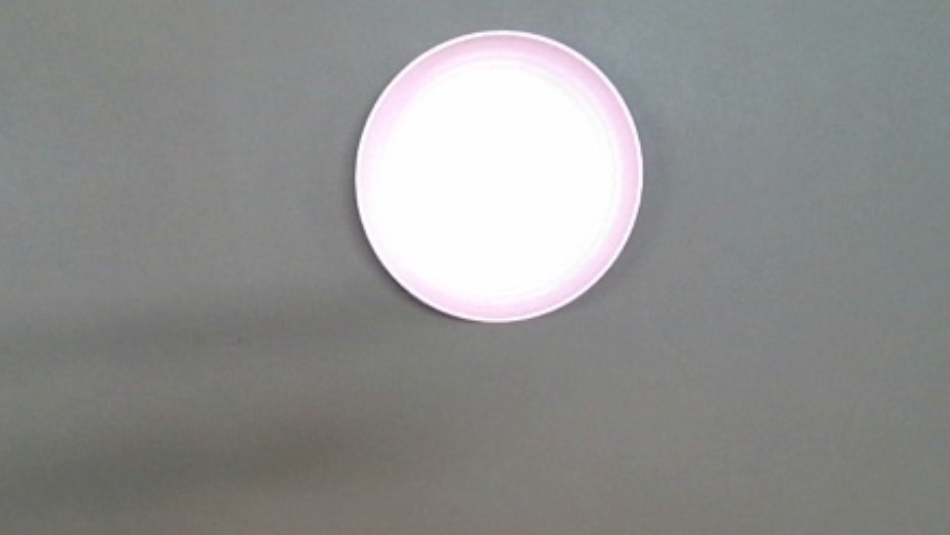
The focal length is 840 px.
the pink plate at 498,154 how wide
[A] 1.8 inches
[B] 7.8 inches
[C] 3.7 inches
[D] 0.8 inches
[B]
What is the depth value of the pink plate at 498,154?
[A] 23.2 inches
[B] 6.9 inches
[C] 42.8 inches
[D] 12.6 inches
[A]
